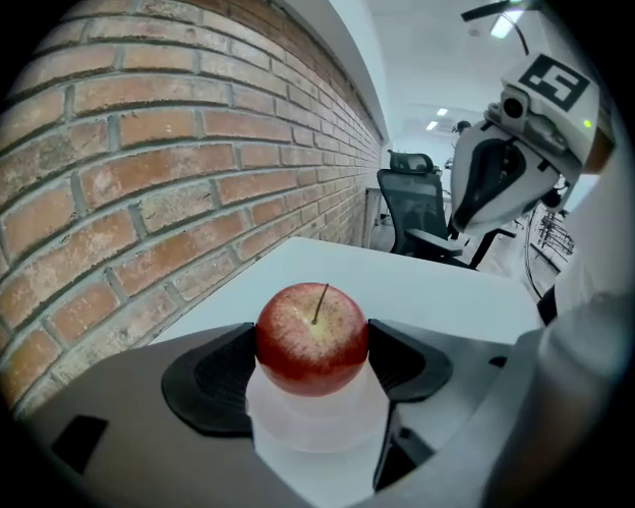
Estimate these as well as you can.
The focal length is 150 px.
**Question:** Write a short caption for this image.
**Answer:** Robot gripper holding a red apple

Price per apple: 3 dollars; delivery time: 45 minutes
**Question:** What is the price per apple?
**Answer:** 3 dollars

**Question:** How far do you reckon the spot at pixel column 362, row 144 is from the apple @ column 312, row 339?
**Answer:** About 1338 millimetres

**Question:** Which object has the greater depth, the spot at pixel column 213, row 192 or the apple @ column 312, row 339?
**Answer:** The spot at pixel column 213, row 192

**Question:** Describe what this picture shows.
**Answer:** A robot gripper holds a red apple above a white table beside a brick wall, with an office chair and another robot arm in the background.

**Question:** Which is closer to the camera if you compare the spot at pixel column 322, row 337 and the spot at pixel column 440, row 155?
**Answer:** The spot at pixel column 322, row 337

